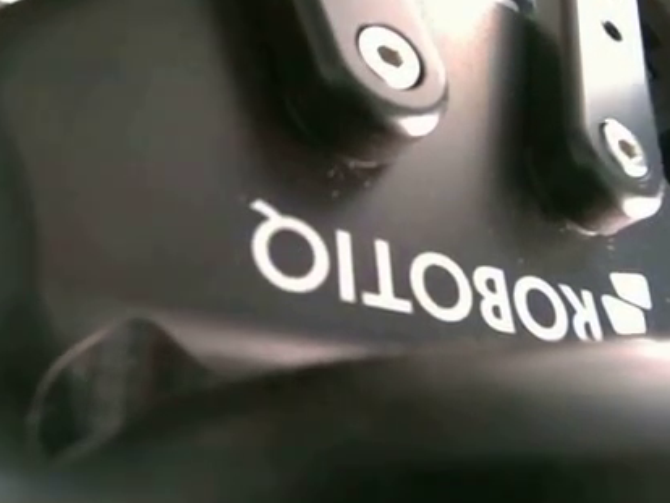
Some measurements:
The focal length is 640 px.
At which pixel can you see a black housing, and how far away, in mm?
[115, 149], 66 millimeters
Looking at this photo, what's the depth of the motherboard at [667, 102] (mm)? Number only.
No motherboard visible.
How far away from the viewer does point [313, 133] sit (mm)? Number only.
77
Taking 61 millimeters as the threshold, is point [542, 122] beyond it from the camera?
Yes.
